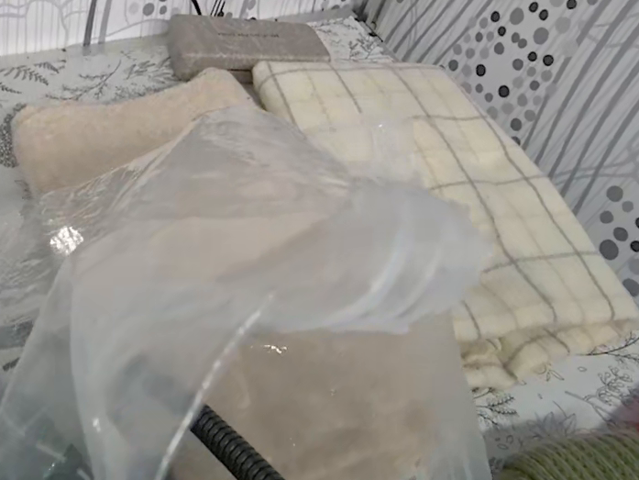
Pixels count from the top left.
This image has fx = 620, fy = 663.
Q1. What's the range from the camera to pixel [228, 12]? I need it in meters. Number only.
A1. 0.696

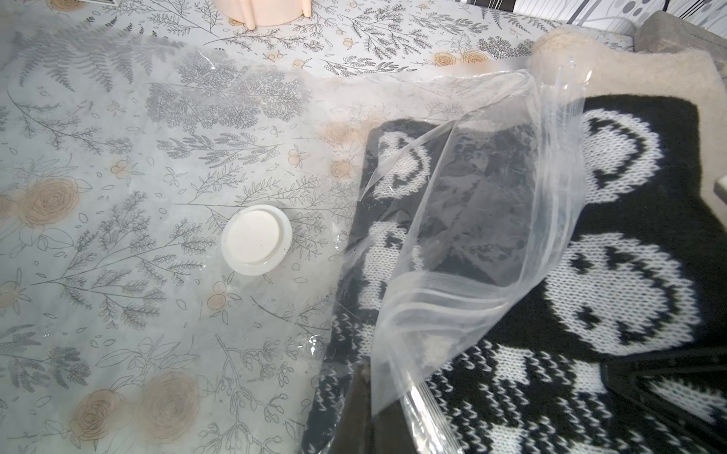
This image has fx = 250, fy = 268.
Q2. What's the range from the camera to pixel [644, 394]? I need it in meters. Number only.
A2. 0.136

